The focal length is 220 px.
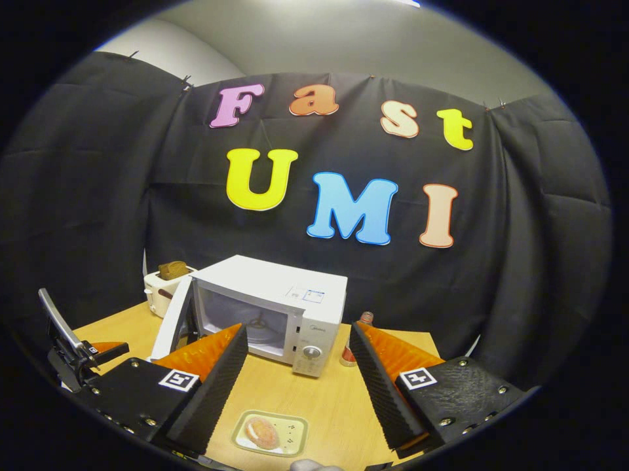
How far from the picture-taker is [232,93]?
810mm

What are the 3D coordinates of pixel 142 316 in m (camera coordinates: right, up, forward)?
(-0.599, -0.327, 0.498)

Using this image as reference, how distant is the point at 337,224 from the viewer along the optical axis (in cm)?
84.0

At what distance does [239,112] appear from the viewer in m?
0.833

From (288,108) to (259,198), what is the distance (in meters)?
0.515

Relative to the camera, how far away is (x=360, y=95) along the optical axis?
767mm

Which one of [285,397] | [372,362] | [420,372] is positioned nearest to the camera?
[420,372]

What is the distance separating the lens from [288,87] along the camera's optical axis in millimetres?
798

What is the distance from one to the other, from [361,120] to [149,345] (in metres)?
1.231

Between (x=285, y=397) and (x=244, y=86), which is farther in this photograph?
(x=244, y=86)

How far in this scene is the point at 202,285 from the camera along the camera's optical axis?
47.7 cm

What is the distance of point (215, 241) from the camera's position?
2.979 ft

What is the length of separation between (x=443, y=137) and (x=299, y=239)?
862 mm

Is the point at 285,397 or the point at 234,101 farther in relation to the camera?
the point at 234,101

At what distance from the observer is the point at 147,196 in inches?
32.57

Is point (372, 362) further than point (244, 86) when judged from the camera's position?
No

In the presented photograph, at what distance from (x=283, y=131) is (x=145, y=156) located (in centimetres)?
75.8

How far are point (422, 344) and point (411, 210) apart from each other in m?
0.591

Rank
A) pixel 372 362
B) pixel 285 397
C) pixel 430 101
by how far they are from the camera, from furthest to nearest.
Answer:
pixel 430 101 > pixel 285 397 > pixel 372 362

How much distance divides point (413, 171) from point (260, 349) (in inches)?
35.76

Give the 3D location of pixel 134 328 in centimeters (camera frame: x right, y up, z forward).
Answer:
(-57.6, -34.2, 42.5)

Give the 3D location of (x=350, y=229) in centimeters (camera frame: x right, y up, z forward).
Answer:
(14.4, 2.8, 83.3)

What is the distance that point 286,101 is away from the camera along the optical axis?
806mm
